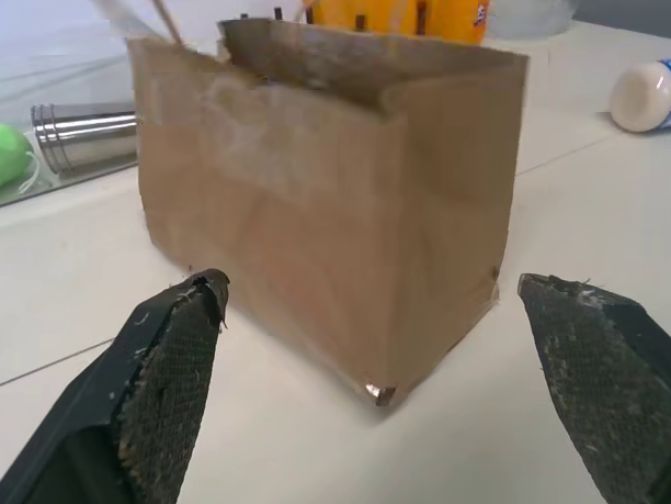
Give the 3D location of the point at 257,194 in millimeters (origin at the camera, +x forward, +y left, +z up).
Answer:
(191, 35, 25)

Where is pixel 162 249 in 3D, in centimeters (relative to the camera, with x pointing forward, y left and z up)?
(29.3, 11.7, 0.1)

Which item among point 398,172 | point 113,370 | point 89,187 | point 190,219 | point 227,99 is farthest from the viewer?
point 89,187

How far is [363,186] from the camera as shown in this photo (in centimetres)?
15.0

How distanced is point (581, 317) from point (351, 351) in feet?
0.383

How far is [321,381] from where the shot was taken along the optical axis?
0.211 m

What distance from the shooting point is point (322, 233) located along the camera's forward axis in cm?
17.1

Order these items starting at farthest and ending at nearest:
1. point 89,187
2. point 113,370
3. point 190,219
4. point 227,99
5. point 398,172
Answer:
point 89,187 > point 190,219 > point 227,99 > point 398,172 > point 113,370

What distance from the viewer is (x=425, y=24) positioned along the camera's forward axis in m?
0.429

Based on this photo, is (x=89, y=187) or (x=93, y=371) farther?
(x=89, y=187)

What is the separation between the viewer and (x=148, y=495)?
0.063m

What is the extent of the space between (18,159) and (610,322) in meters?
0.463

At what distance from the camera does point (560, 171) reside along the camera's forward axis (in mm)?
347

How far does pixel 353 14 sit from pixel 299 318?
368mm

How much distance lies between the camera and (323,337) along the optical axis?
19.4 centimetres

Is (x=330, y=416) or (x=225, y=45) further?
(x=225, y=45)

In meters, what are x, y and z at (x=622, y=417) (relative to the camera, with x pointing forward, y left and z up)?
(0.067, -0.045, -0.026)

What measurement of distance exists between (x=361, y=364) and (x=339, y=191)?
73 millimetres

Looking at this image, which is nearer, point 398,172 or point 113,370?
point 113,370

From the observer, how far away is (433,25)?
426 mm

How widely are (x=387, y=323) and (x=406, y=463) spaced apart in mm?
61

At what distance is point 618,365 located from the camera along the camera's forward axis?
0.068 metres

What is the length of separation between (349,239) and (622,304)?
0.328ft
